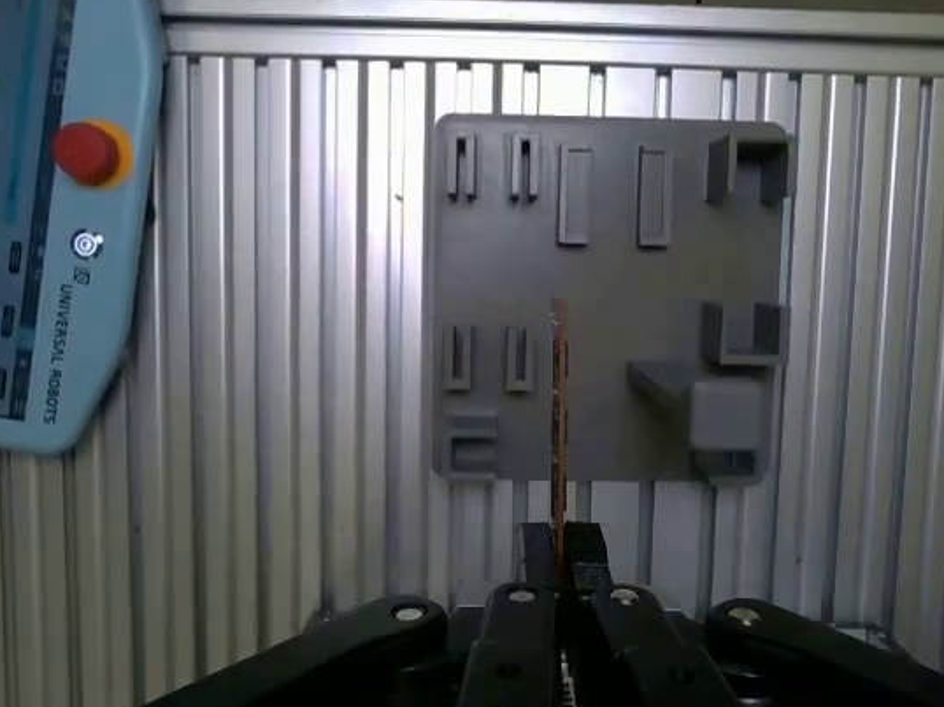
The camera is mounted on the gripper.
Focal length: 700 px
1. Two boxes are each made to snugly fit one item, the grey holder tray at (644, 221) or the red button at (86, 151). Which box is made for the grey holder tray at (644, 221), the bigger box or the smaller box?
the bigger box
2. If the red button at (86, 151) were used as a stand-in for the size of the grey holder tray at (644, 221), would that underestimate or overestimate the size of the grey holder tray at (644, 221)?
underestimate
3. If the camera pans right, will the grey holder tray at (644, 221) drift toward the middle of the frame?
yes
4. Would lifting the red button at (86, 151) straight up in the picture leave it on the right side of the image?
no
